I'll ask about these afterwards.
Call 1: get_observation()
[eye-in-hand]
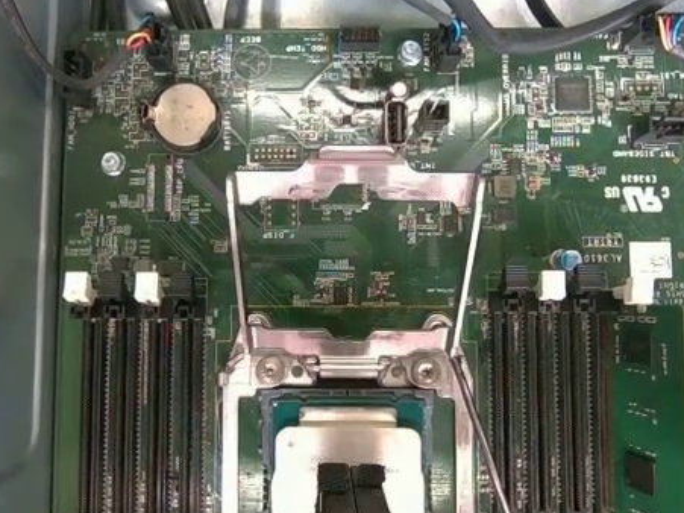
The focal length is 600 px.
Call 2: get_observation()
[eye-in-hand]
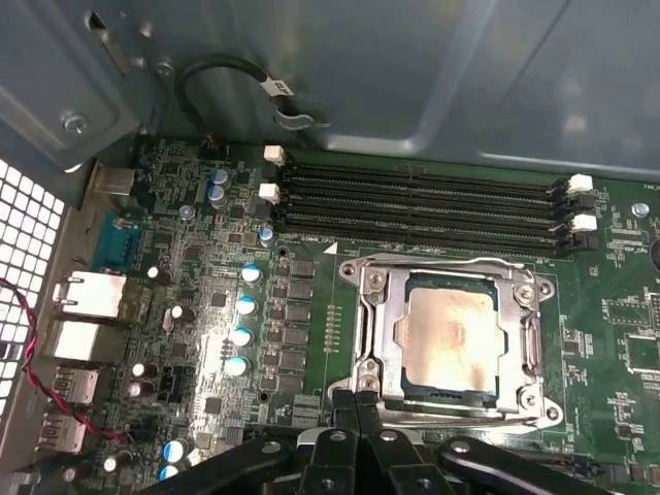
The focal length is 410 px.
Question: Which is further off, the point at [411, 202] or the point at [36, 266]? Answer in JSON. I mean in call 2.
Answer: {"estimate": "point at [411, 202]"}

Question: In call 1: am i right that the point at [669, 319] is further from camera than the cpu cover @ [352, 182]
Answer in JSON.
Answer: {"estimate": false}

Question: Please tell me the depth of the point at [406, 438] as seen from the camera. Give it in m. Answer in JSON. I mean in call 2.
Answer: {"estimate_m": 0.111}

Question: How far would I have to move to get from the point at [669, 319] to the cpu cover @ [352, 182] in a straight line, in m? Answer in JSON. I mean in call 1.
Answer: {"estimate_m": 0.094}

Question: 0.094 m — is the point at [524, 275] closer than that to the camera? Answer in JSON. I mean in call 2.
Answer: {"estimate": false}

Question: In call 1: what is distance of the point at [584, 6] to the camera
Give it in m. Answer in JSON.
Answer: {"estimate_m": 0.210}

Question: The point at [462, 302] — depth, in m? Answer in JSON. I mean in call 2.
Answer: {"estimate_m": 0.183}

